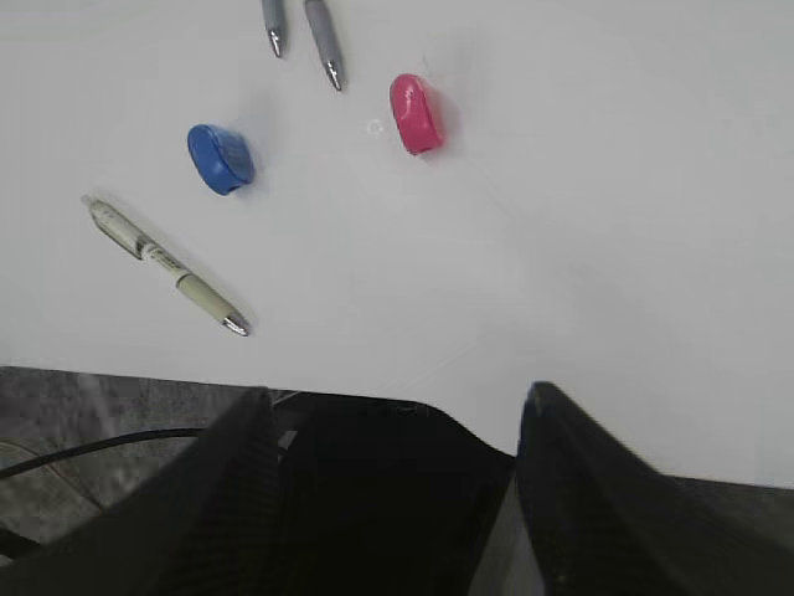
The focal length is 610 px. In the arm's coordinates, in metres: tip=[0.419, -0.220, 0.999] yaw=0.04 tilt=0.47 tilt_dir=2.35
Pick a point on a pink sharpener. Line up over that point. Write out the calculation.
Pink sharpener: pixel (416, 113)
Spot straight below the gripper: (515, 290)
Offset right in the picture ≈ -0.048 m
Offset up in the picture ≈ 0.091 m
Picture right, in the arm's axes = (cos(yaw), sin(yaw)) = (cos(0.04), sin(0.04)) = (0.999, 0.040)
Picture up, in the arm's axes = (-sin(yaw), cos(yaw)) = (-0.040, 0.999)
Move = offset right × picture right + offset up × picture up = -0.048 × (0.999, 0.040) + 0.091 × (-0.040, 0.999) = (-0.052, 0.089) m
Goal = tip + move = (0.419, -0.220) + (-0.052, 0.089) = (0.367, -0.131) m
Length of the move = √((-0.052)² + 0.089²) = 0.103 m
Lined up before the move (within 0.02 m)? 0.103 ≥ 0.02, so no
